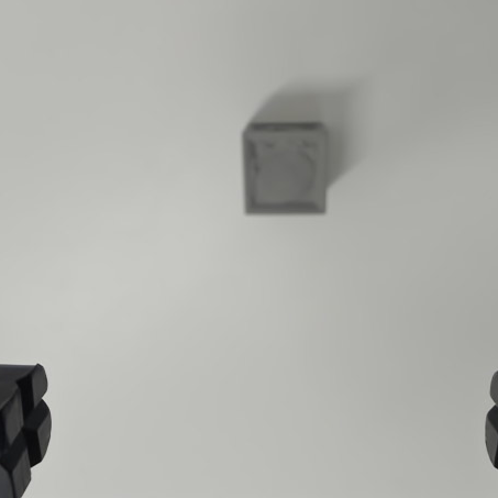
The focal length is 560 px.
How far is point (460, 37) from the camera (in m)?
0.38
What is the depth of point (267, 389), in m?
0.46
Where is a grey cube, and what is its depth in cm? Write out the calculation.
Position in the image: (285, 152)
Opposite edges: (244, 168), (327, 168)
Span in pixels = 327 - 244 = 83 px
Actual span ~ 5.3 cm
Depth = focal length * actual span / span in pixels = 560 * 5.3 / 83 = 35.8 cm
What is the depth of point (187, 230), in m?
0.42
